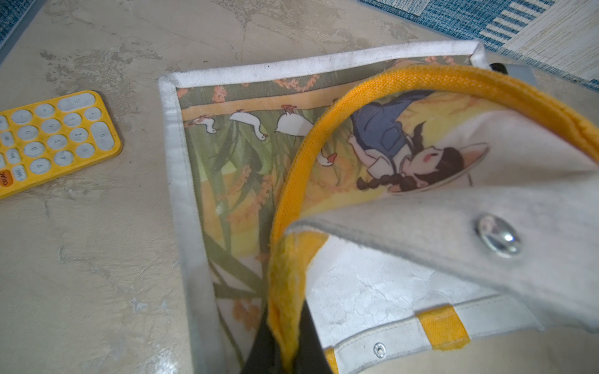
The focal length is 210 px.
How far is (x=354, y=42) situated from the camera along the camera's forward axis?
0.376 meters

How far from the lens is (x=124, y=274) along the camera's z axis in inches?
8.53

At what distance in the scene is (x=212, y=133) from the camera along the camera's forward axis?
152 millimetres

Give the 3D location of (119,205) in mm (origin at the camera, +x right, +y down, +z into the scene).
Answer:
(-191, 25, 233)

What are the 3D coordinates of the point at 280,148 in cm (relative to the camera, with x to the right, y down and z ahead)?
(-0.8, -2.4, 15.8)

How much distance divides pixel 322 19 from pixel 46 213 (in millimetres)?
469

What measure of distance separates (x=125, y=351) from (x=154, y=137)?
8.38 inches

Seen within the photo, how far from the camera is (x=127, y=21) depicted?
0.301 metres

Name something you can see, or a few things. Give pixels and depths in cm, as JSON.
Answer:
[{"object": "yellow strap handle", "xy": [438, 75], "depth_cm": 13.8}]

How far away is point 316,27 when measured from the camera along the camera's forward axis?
1.219 ft

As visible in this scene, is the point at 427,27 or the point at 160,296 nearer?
the point at 160,296

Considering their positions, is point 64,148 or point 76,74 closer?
point 64,148

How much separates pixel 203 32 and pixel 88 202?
0.267 metres

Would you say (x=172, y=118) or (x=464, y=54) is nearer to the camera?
(x=172, y=118)

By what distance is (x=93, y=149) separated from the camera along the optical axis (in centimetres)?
23.4

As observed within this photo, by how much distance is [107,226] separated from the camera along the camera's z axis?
225mm

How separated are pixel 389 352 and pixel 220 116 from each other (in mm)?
240

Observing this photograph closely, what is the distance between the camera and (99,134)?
0.240m
